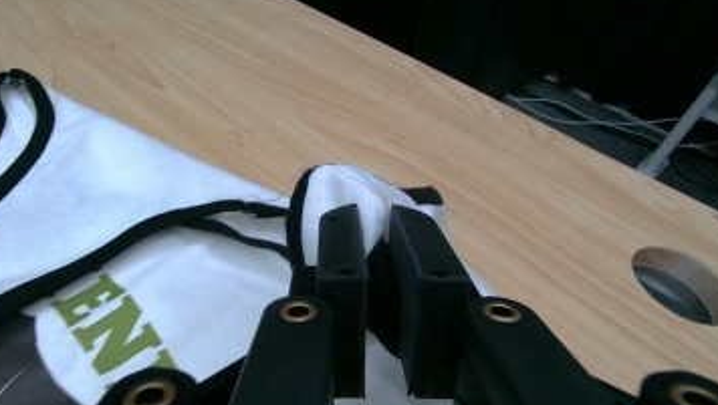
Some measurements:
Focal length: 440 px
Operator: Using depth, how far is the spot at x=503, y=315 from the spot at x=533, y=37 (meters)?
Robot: Best guess: 1.773 m.
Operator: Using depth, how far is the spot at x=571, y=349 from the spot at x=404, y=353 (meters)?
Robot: Best guess: 0.147 m.
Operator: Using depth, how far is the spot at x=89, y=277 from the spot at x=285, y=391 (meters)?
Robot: Best guess: 0.167 m.
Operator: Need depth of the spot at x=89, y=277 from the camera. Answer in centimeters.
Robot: 18.0 cm.
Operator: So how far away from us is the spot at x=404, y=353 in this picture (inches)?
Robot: It's 3.3 in away.
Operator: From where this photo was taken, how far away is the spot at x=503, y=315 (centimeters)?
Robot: Estimated at 7.3 cm.
